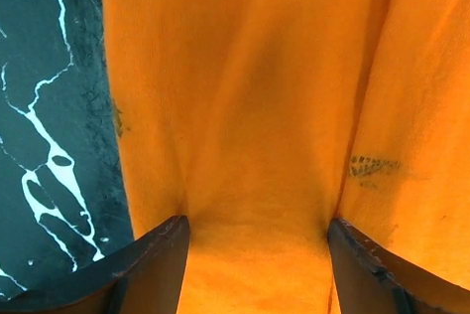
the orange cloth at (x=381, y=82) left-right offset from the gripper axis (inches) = right: 1.5
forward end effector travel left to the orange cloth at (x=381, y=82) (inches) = 0.8
